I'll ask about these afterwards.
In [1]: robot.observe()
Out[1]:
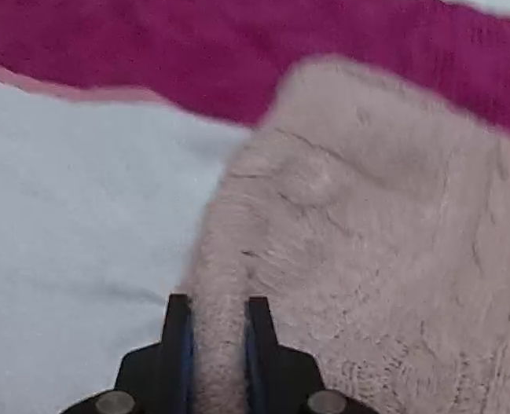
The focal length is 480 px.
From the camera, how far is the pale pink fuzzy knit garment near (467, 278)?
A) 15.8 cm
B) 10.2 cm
A
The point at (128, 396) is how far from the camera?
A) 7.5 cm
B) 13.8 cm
A
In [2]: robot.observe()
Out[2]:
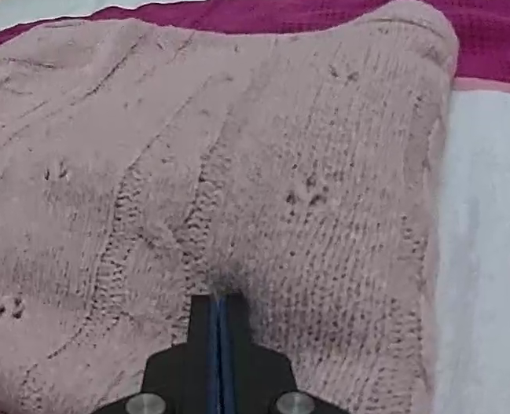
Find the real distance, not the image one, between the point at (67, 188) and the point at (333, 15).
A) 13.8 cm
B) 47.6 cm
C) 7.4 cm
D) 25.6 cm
D
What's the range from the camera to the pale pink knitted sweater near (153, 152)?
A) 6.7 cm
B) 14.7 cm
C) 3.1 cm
B
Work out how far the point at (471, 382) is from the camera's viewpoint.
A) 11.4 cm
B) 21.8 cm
A
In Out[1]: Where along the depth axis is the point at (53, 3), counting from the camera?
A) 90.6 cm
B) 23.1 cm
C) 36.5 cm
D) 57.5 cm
C
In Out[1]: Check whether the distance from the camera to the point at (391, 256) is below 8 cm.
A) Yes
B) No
B
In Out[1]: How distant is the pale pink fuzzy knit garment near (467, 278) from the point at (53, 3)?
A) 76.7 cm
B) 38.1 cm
B
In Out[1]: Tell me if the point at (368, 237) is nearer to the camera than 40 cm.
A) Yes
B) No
A
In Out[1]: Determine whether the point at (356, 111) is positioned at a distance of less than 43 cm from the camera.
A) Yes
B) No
A
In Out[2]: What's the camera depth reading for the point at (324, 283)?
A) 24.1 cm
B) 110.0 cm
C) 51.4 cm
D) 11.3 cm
D
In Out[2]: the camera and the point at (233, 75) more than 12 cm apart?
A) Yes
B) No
A
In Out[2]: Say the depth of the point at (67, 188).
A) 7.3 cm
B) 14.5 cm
B
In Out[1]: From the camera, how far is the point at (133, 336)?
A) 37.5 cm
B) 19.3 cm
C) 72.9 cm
B
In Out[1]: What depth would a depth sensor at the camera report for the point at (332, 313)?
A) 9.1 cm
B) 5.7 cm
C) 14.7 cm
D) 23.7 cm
C
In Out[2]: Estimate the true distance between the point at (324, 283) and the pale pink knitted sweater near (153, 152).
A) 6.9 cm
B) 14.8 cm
A
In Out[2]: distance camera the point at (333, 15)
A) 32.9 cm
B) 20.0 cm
A
